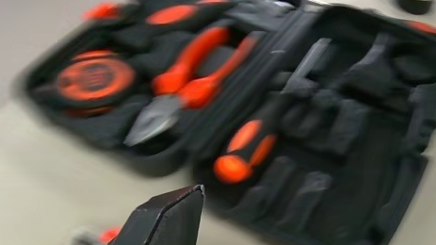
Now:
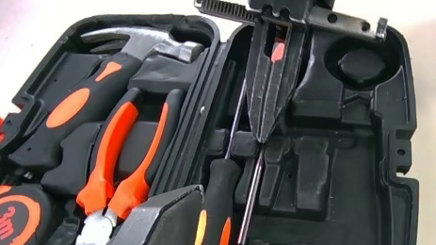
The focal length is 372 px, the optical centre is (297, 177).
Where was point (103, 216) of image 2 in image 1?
[171, 98]
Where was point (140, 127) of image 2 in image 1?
[220, 48]
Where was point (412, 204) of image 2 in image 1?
[419, 171]
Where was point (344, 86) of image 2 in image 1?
[393, 76]
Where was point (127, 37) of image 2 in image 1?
out of view
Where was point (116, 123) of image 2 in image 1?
[203, 39]
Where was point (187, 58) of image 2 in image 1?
[274, 13]
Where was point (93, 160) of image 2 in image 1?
[177, 58]
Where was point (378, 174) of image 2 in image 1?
[397, 147]
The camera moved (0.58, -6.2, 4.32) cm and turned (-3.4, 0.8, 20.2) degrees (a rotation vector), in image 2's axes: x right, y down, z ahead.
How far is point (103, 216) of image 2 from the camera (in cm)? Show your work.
In image 1: (171, 98)
Lens distortion: small
Without the rotation = (171, 98) rotated by (3.4, -0.8, -20.2) degrees = (140, 125)
Shift in y = 125 - 216 = -91 px
Pixels from centre = 125 - 177 = -52 px
Depth = (focal length * move down - pixels from centre * move ahead) / shift = (372 * (-6.2) - (-52) * 4.32) / (-91) = (-2306.4 - (-224.64)) / (-91) = -2081.76 / (-91) = 22.9 cm
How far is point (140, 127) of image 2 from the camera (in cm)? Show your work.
In image 1: (220, 48)
Lens distortion: small
Without the rotation = (220, 48) rotated by (3.4, -0.8, -20.2) degrees = (168, 59)
Shift in y = 59 - 127 = -68 px
Pixels from centre = 59 - 177 = -118 px
Depth = (focal length * move down - pixels from centre * move ahead) / shift = (372 * (-6.2) - (-118) * 4.32) / (-68) = (-2306.4 - (-509.76)) / (-68) = -1796.64 / (-68) = 26.4 cm
